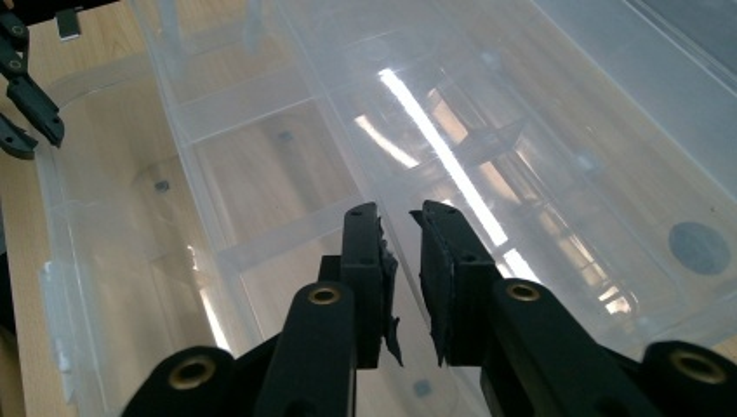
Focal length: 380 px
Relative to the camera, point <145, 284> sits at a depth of 0.298 m.
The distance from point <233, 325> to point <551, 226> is 0.273 m.
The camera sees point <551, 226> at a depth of 0.326 m.
